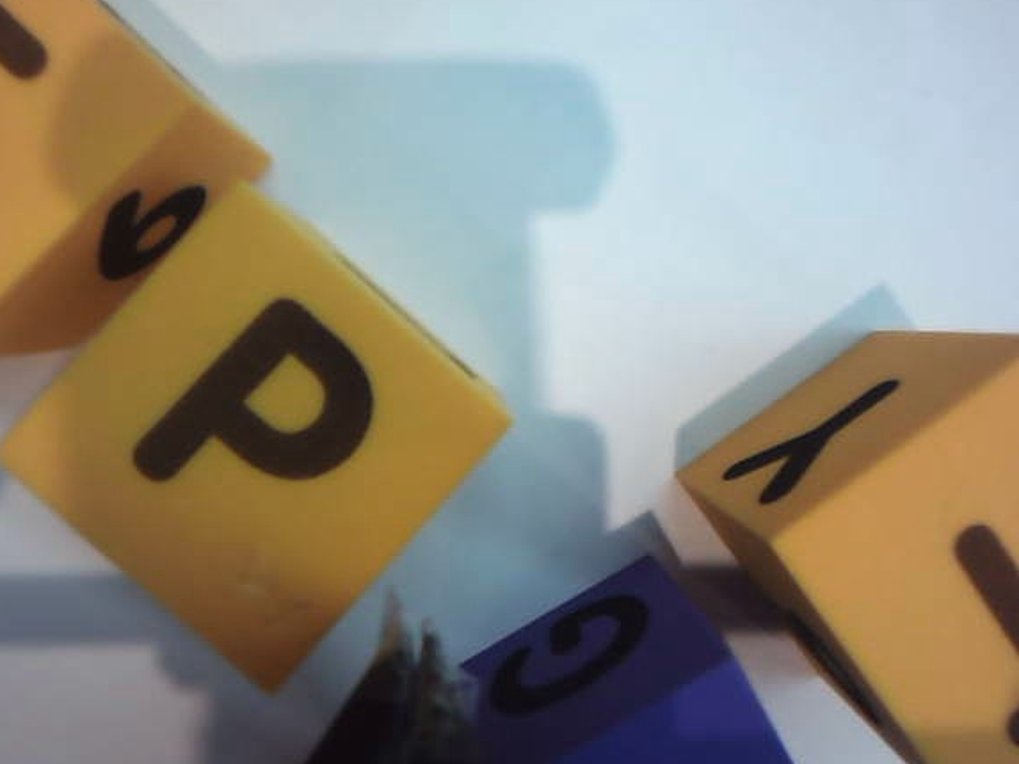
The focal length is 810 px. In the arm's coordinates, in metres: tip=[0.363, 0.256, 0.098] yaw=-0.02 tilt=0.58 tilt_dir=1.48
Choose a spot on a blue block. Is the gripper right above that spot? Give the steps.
Blue block: at (623, 679)
Going straight down, the gripper lands at: (432, 537)
Offset right in the image ≈ 0.030 m
Offset up in the image ≈ -0.012 m
Image right, in the arm's axes = (cos(yaw), sin(yaw)) = (cos(-0.02), sin(-0.02)) = (1.000, -0.020)
Image up, in the arm's axes = (-sin(yaw), cos(yaw)) = (0.020, 1.000)
Move = offset right * image right + offset up * image up = 0.030 * (1.000, -0.020) + (-0.012) * (0.020, 1.000) = (0.030, -0.013) m
Goal = tip + move = (0.363, 0.256) + (0.030, -0.013) = (0.393, 0.243) m
Distance to move = sqrt(0.030^2 + (-0.013)^2) = 0.033 m
Lined up (within 0.02 m)? 0.033 >= 0.02, so no
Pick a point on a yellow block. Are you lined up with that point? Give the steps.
Yellow block: at (258, 430)
Going straight down, the gripper lands at: (432, 537)
Offset right in the image ≈ -0.022 m
Offset up in the image ≈ 0.025 m
Image right, in the arm's axes = (cos(yaw), sin(yaw)) = (cos(-0.02), sin(-0.02)) = (1.000, -0.020)
Image up, in the arm's axes = (-sin(yaw), cos(yaw)) = (0.020, 1.000)
Move = offset right * image right + offset up * image up = -0.022 * (1.000, -0.020) + 0.025 * (0.020, 1.000) = (-0.021, 0.025) m
Goal = tip + move = (0.363, 0.256) + (-0.021, 0.025) = (0.342, 0.281) m
Distance to move = sqrt((-0.021)^2 + 0.025^2) = 0.033 m
Lined up (within 0.02 m)? 0.033 >= 0.02, so no
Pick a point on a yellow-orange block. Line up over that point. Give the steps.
Yellow-orange block: at (879, 498)
Going straight down, the gripper lands at: (432, 537)
Offset right in the image ≈ 0.063 m
Offset up in the image ≈ 0.017 m
Image right, in the arm's axes = (cos(yaw), sin(yaw)) = (cos(-0.02), sin(-0.02)) = (1.000, -0.020)
Image up, in the arm's axes = (-sin(yaw), cos(yaw)) = (0.020, 1.000)
Move = offset right * image right + offset up * image up = 0.063 * (1.000, -0.020) + 0.017 * (0.020, 1.000) = (0.063, 0.016) m
Goal = tip + move = (0.363, 0.256) + (0.063, 0.016) = (0.426, 0.272) m
Distance to move = sqrt(0.063^2 + 0.016^2) = 0.065 m
Already lined up (within 0.02 m)? 0.065 >= 0.02, so no
